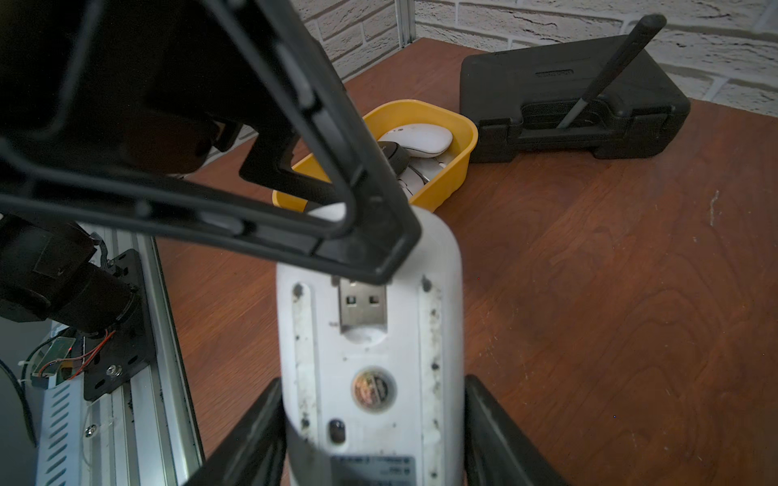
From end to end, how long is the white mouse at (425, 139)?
3.8 in
